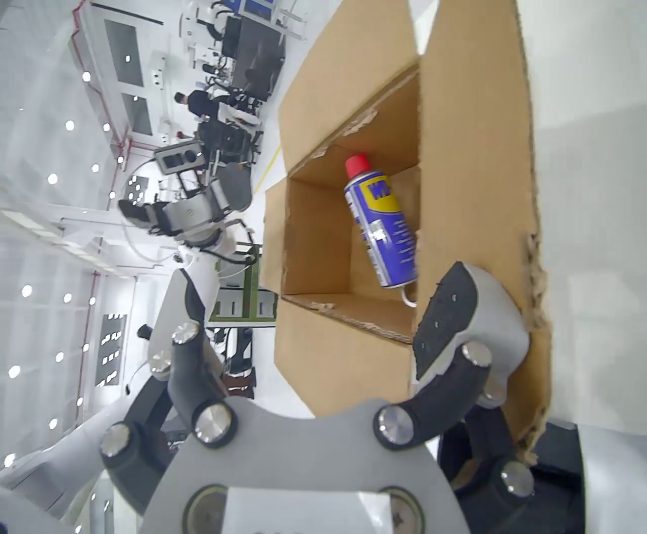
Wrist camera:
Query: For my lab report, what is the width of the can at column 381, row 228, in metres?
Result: 0.062
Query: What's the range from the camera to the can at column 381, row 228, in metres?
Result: 0.326
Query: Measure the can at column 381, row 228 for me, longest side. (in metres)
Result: 0.196
